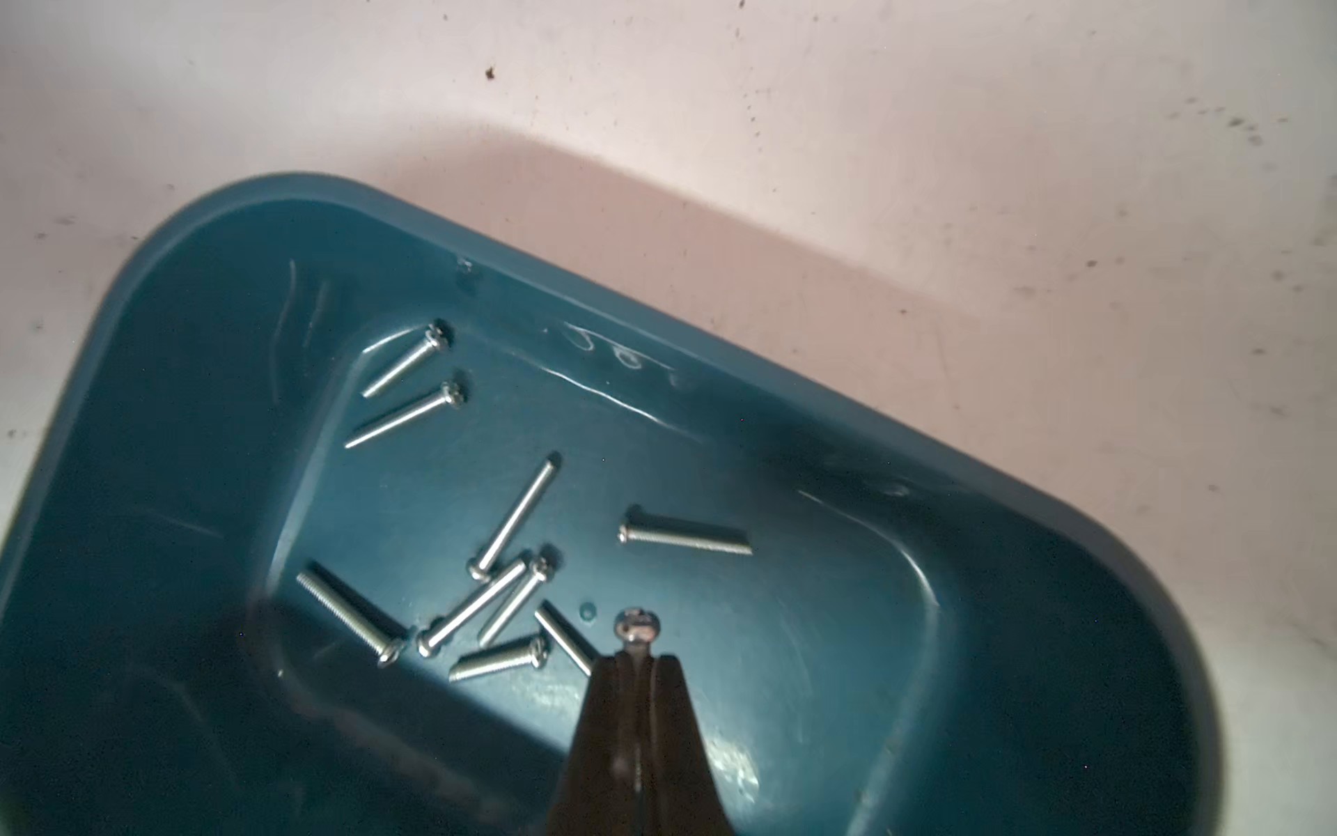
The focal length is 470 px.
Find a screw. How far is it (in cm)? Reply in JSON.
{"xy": [387, 646], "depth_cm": 16.1}
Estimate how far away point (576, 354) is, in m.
0.15
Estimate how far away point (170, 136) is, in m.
0.17
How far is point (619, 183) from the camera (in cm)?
16.3
